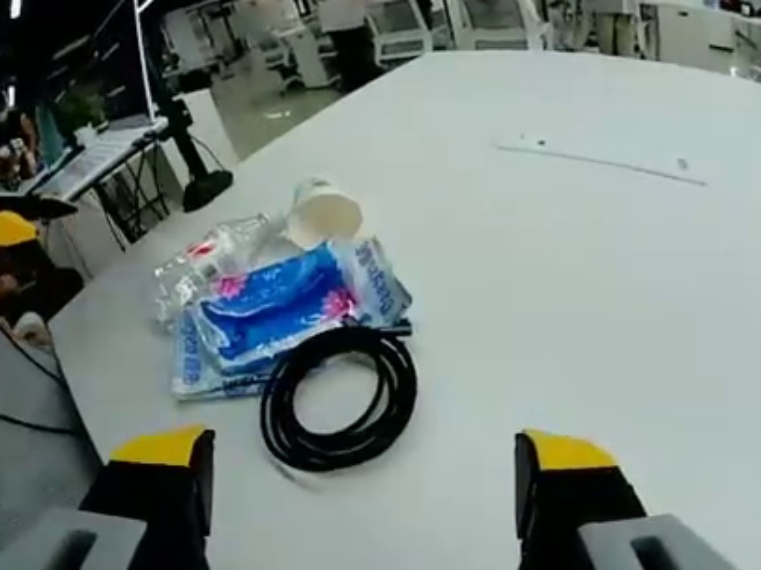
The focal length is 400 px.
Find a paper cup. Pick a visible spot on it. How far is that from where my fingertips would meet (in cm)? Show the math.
Where the fingertips would meet: pixel (386, 407), depth: about 12.8 cm
Paper cup: pixel (324, 215), depth: about 40.2 cm
Ahead = object depth - fingertip depth = 40.2 - 12.8 = 27.4 cm
Right of the fingertips: about -4.1 cm
Down from the fingertips: about -8.6 cm
Total distance = sqrt(ahead^2 + right^2 + down^2) = sqrt(27.4^2 + (-4.1)^2 + (-8.6)^2) = 29.0 cm
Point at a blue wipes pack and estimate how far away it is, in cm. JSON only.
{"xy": [257, 314], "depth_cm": 32.1}
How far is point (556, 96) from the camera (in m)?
0.60
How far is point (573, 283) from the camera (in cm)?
28.7
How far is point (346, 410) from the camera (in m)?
0.26
